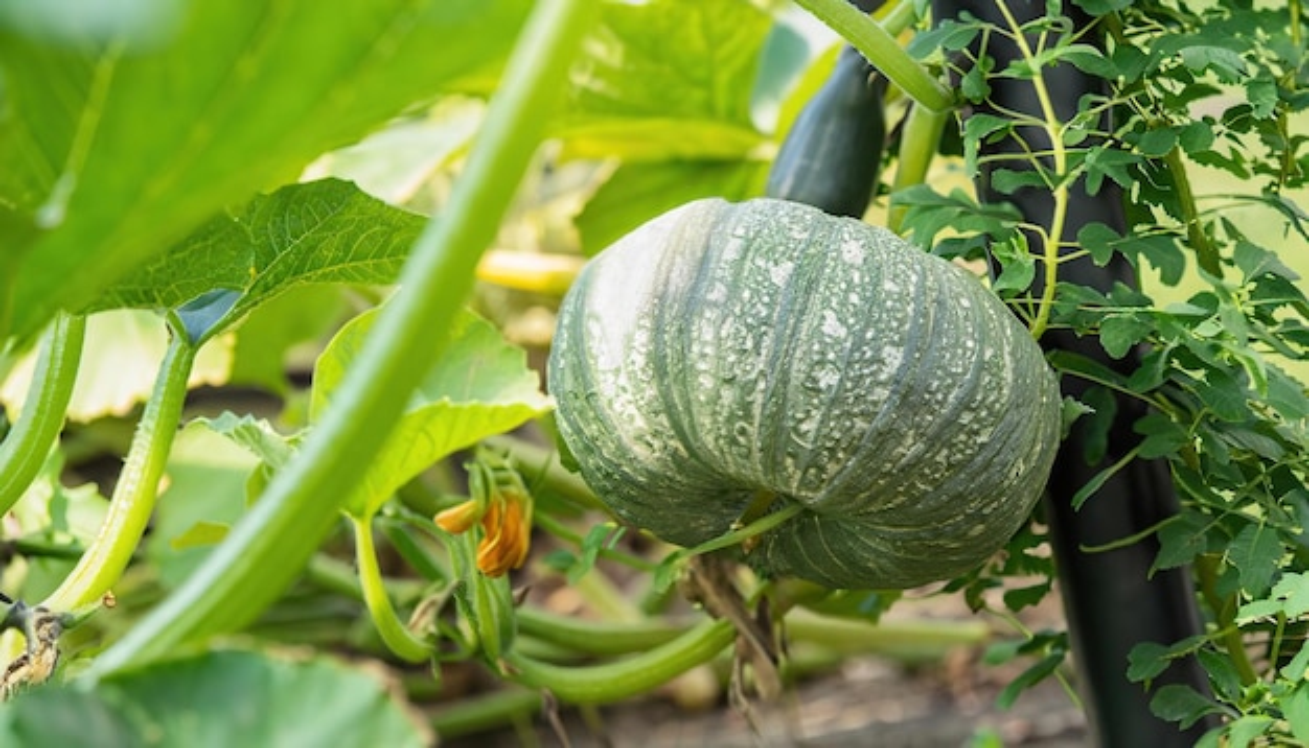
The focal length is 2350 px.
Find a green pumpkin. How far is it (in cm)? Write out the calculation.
Position in the image: (804, 391)
Edges: (561, 324), (1050, 462)
Size in pixels = √((1050 - 561)² + (462 - 324)²) = 508 px
Real size ≈ 23.6 cm
Distance = focal length · real size / size in pixels = 2350 · 23.6 / 508 = 109.2 cm
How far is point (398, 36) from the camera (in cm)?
78.2
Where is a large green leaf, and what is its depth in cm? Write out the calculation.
Position in the image: (279, 247)
Edges: (95, 306), (421, 218)
Size in pixels = √((421 - 95)² + (306 - 218)²) = 338 px
Real size ≈ 16.2 cm
Distance = focal length · real size / size in pixels = 2350 · 16.2 / 338 = 112.6 cm
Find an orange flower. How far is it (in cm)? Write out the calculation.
Position in the image: (504, 533)
Edges: (494, 575), (515, 494)
Size in pixels = √((515 - 494)² + (575 - 494)²) = 84 px
Real size ≈ 4.6 cm
Distance = focal length · real size / size in pixels = 2350 · 4.6 / 84 = 128.7 cm
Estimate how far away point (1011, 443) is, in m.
1.09
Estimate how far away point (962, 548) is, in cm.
113.1
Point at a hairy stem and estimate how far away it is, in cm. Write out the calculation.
Position in the image: (132, 485)
Edges: (74, 611), (191, 345)
Size in pixels = √((191 - 74)² + (611 - 345)²) = 291 px
Real size ≈ 13.5 cm
Distance = focal length · real size / size in pixels = 2350 · 13.5 / 291 = 109.0 cm
